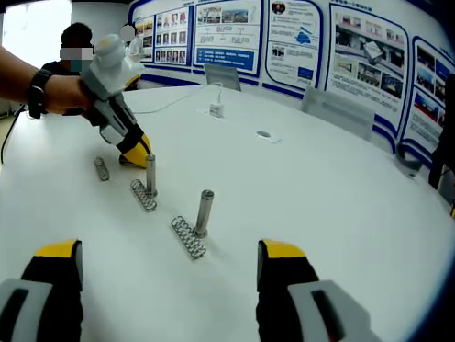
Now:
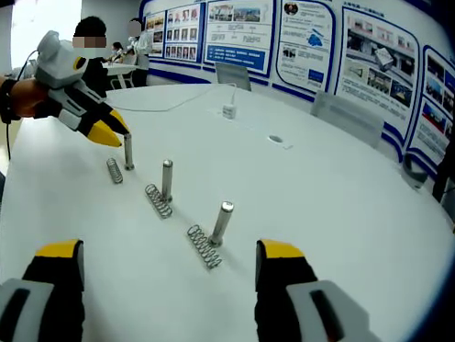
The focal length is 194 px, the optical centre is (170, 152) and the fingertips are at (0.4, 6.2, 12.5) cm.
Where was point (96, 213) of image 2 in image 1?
[85, 210]
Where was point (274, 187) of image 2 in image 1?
[261, 180]
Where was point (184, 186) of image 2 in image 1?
[169, 180]
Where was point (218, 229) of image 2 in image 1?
[201, 219]
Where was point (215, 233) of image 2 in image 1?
[198, 223]
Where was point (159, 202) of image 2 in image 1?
[144, 196]
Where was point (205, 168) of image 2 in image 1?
[191, 163]
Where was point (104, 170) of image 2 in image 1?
[92, 169]
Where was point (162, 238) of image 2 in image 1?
[148, 231]
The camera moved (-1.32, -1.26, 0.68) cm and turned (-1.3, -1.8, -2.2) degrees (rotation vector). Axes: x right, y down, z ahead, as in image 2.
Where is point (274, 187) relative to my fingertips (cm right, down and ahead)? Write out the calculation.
In image 1: (261, 180)
Lens distortion: too large to triangulate
Depth by eye ≈ 28.2 cm
Right of the camera ≈ 17.1 cm
Down from the camera ≈ 5.7 cm
Offset = (right, down, depth) - fingertips = (17.1, 5.7, 28.2) - (0.4, 6.2, 12.5) = (16.7, -0.5, 15.7) cm
Between the fingers? no
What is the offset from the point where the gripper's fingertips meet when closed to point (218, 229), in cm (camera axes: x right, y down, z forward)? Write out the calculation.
In image 1: (201, 219)
Lens distortion: too large to triangulate
Depth by eye ≈ 17.5 cm
Right of the camera ≈ 4.7 cm
Down from the camera ≈ 7.6 cm
Offset = (right, down, depth) - fingertips = (4.7, 7.6, 17.5) - (0.4, 6.2, 12.5) = (4.3, 1.4, 5.0) cm
Between the fingers? no
